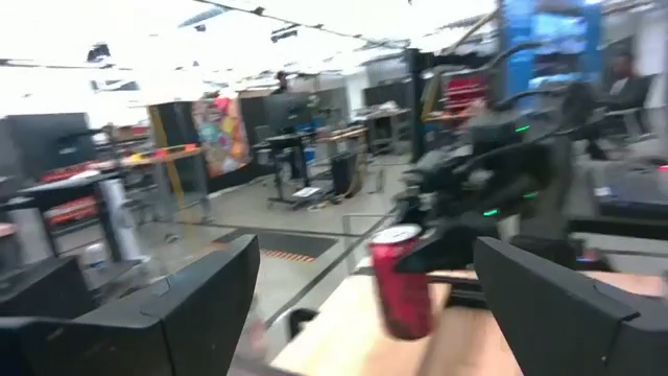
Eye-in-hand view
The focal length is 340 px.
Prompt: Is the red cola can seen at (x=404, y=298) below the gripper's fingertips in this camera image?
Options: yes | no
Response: yes

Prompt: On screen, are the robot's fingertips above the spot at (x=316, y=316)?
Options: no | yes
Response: yes

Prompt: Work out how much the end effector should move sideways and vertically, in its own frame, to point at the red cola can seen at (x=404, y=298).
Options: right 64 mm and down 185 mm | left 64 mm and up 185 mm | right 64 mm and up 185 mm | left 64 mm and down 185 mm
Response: right 64 mm and down 185 mm

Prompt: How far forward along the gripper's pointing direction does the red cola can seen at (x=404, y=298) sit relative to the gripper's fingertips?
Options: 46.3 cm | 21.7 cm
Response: 21.7 cm

